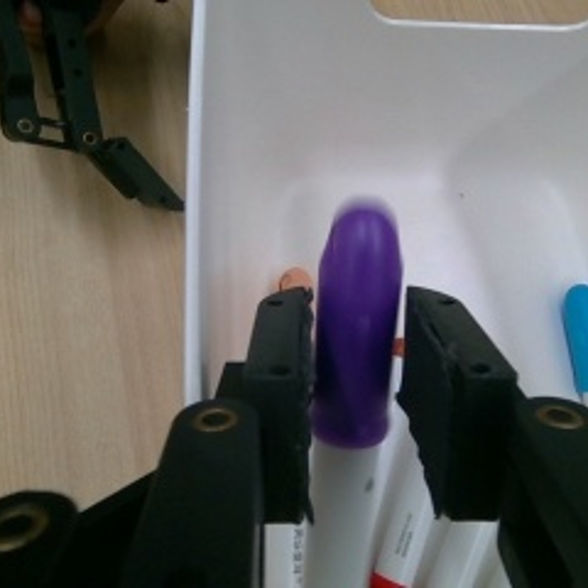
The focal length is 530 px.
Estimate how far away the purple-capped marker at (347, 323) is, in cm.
10.2
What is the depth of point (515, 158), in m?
0.24
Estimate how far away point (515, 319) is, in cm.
23.7
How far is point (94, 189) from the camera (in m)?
0.24
